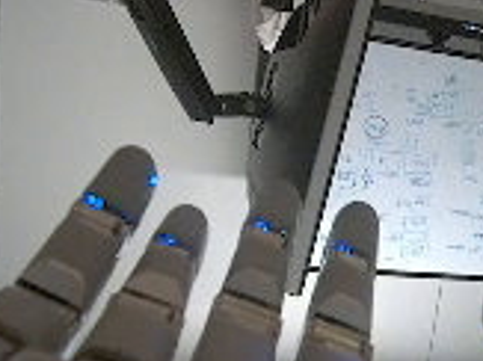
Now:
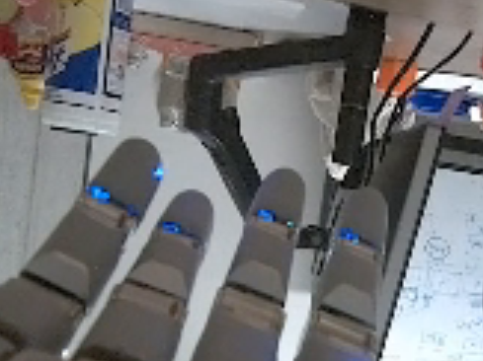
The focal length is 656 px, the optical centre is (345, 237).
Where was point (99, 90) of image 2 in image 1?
out of view
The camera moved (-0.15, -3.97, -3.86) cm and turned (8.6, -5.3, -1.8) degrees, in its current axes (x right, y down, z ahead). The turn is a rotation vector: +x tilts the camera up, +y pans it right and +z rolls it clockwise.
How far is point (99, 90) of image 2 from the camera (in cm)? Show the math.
Same point in image 1: out of view, so can't triangulate
Depth by eye ≈ 89.9 cm
